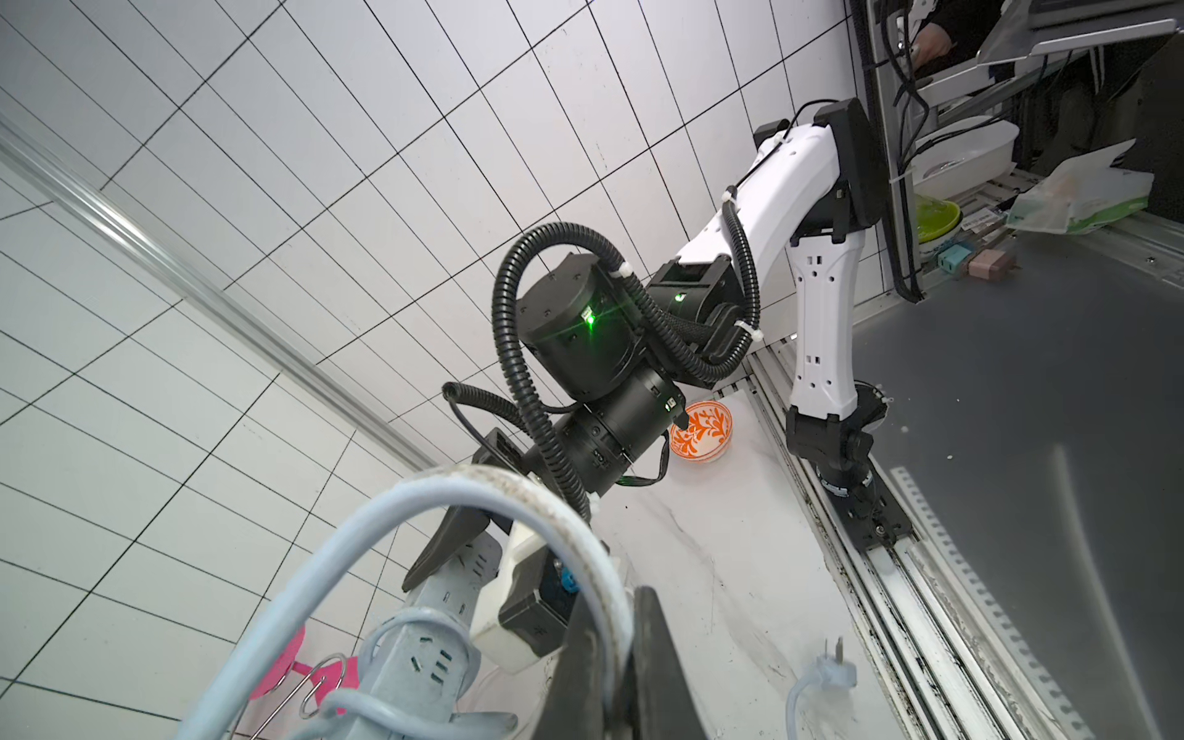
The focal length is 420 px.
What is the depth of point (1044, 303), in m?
0.594
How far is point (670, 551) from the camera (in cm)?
63.7
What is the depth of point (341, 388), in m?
0.775
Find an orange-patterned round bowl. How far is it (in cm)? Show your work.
Position in the image: (700, 443)
Edge pixels: (701, 401), (701, 462)
Apparent size = 462 − 401 = 61 px
Real size ≈ 9.8 cm
Distance = focal length × real size / apparent size = 420 × 9.8 / 61 = 67.5 cm
